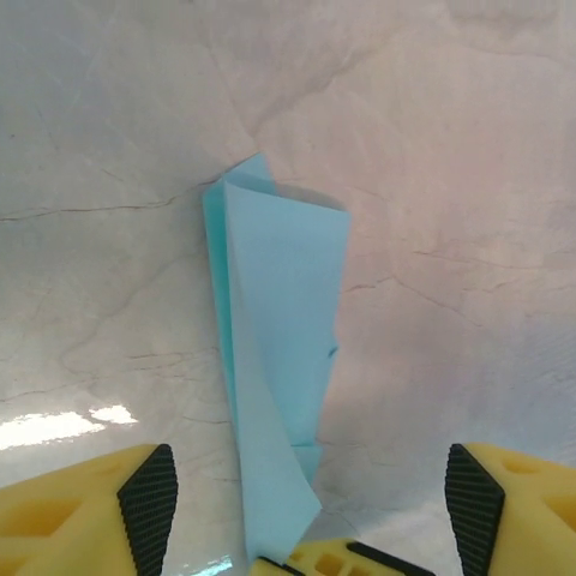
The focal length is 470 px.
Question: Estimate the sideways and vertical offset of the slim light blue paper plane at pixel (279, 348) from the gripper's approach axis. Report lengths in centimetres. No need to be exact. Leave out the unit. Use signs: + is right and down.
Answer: -1, 3

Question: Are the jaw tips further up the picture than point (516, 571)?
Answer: yes

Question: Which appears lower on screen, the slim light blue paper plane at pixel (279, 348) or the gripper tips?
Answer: the gripper tips

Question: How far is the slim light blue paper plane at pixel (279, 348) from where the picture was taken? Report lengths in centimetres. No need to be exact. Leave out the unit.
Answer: 19

